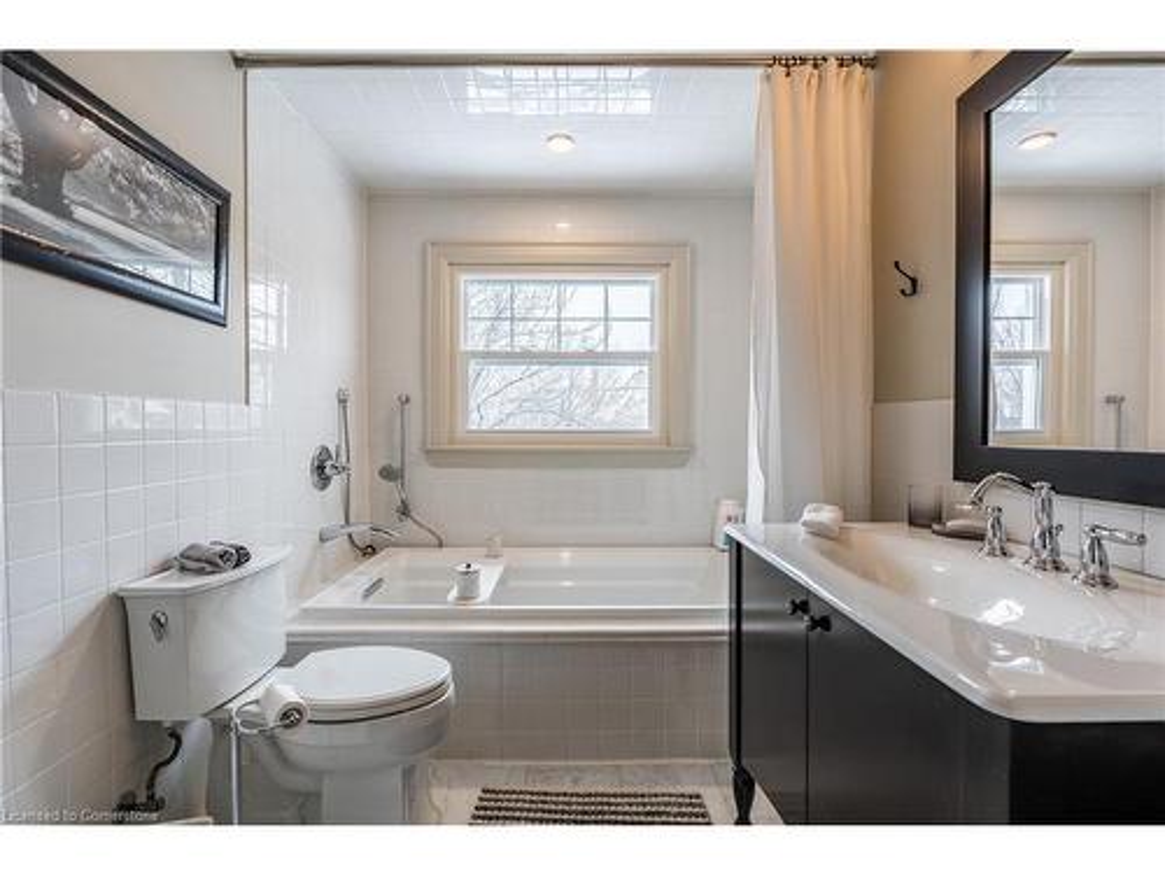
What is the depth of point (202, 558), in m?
1.43
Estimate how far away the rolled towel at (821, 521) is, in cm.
147.9
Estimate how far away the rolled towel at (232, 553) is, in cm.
151.3
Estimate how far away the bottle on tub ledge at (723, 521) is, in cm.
290.3
